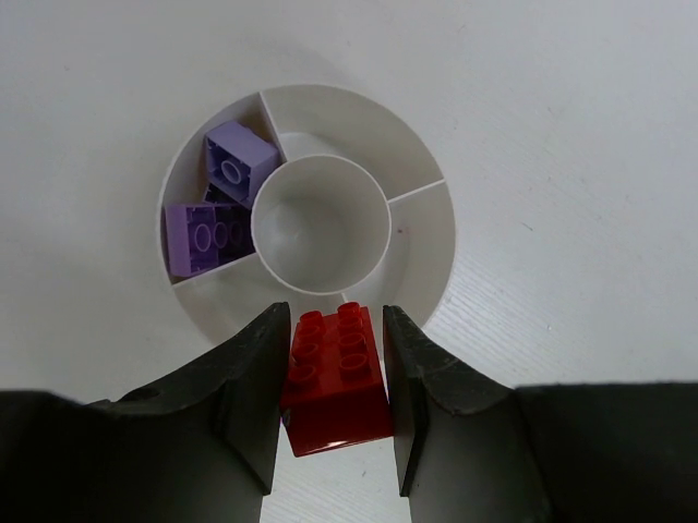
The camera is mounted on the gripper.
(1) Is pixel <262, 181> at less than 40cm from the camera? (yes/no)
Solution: yes
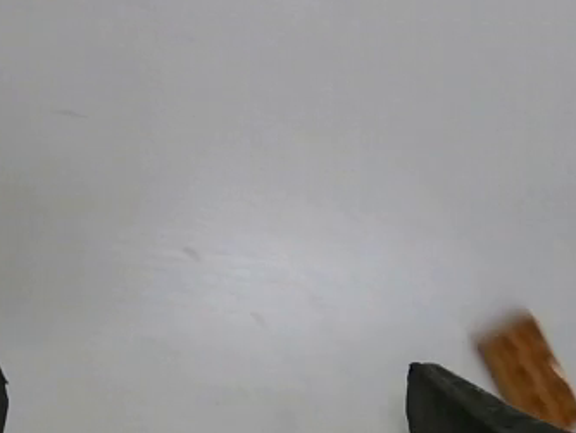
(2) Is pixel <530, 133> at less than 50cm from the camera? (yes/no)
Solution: yes
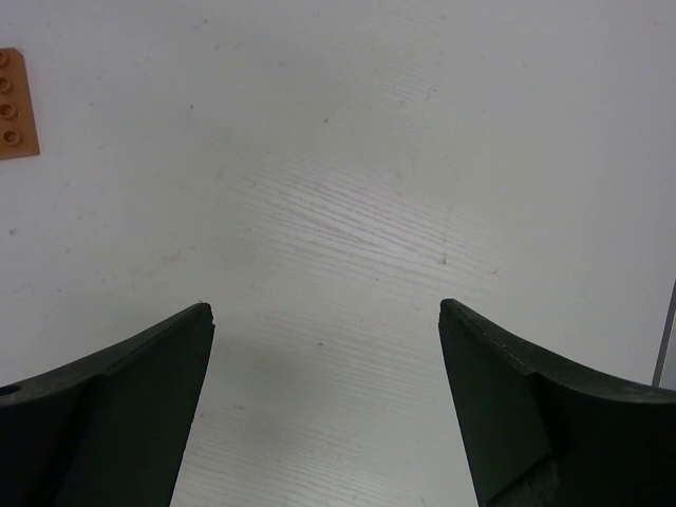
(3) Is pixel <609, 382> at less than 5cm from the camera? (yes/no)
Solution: no
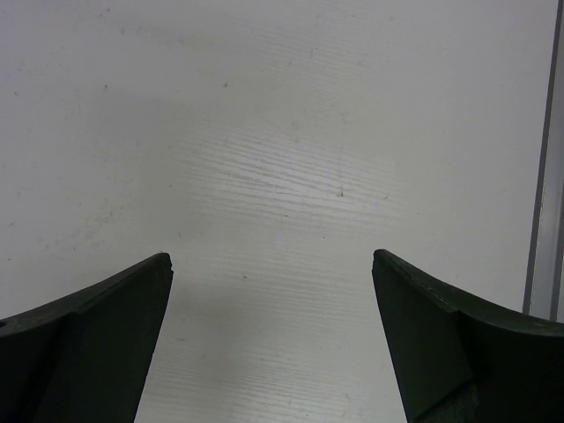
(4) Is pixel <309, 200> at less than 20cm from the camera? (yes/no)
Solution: no
